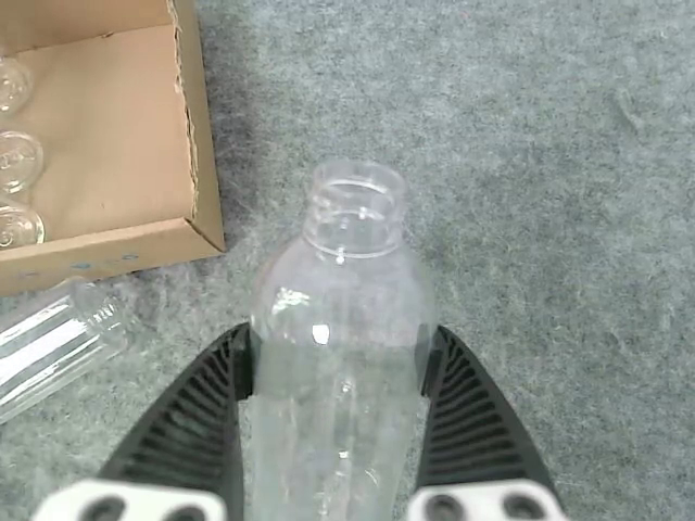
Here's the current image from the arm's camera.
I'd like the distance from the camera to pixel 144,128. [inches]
10.5 inches

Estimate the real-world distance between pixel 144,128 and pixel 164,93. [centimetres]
2.3 centimetres

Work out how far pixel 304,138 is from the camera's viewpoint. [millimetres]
261 millimetres

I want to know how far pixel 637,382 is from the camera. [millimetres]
224 millimetres

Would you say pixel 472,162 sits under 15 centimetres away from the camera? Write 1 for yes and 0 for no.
0

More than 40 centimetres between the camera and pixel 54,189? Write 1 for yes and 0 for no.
0

